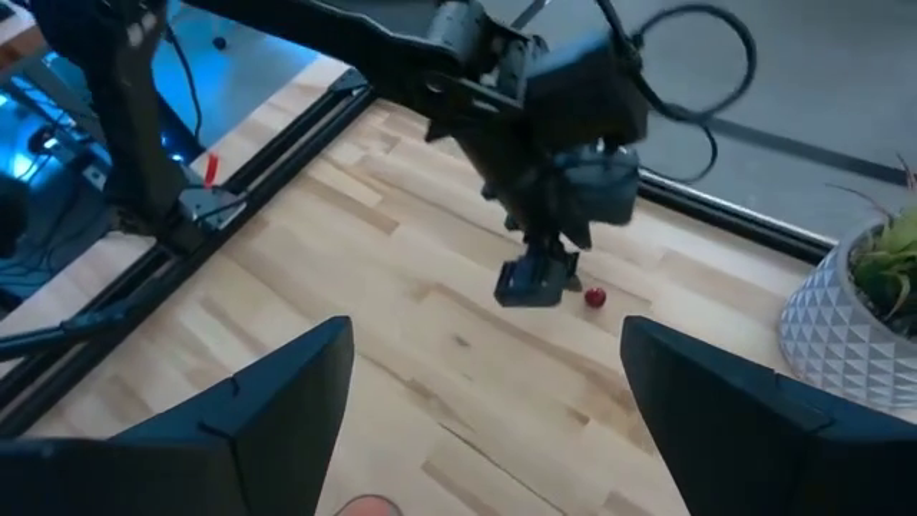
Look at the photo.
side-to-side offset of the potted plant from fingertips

29.1 centimeters right

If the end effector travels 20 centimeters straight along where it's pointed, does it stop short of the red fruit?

yes

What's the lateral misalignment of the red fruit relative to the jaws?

14.1 centimeters right

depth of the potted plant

35.5 centimeters

